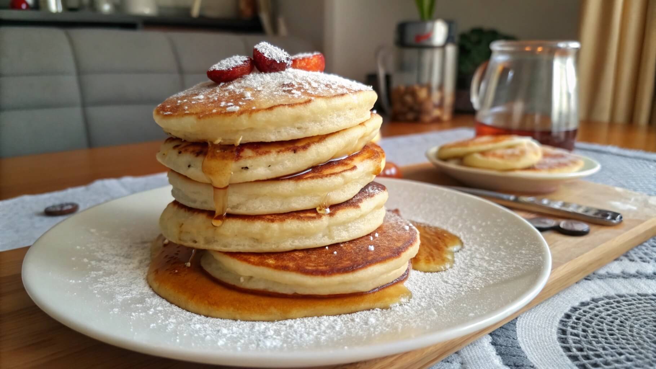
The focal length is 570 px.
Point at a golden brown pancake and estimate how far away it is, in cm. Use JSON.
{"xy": [249, 303], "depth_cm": 29.7}
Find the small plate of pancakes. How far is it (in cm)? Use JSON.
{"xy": [510, 164], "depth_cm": 49.7}
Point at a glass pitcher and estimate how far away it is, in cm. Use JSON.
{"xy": [528, 92], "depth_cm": 60.4}
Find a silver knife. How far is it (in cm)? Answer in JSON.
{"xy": [548, 206], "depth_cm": 43.9}
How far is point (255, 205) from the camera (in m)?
0.320
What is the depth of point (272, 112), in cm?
30.9
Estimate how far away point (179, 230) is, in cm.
33.2
